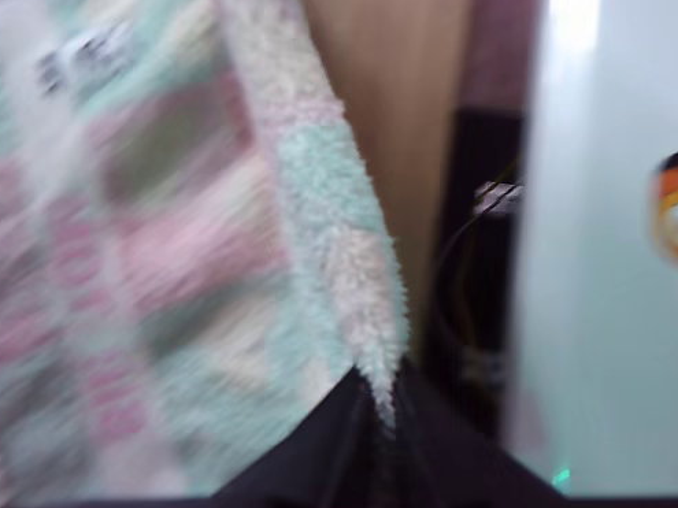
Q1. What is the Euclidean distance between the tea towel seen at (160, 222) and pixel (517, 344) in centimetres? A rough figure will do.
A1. 14 centimeters

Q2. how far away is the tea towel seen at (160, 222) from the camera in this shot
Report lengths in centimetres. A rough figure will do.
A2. 23 centimeters

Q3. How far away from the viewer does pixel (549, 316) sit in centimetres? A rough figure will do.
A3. 23 centimeters

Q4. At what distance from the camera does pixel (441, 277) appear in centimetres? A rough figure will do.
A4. 23 centimeters

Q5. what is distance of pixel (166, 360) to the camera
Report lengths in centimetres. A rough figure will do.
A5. 22 centimeters

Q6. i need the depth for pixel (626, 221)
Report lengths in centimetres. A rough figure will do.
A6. 23 centimeters

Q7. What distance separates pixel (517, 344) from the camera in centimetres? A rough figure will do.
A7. 23 centimeters

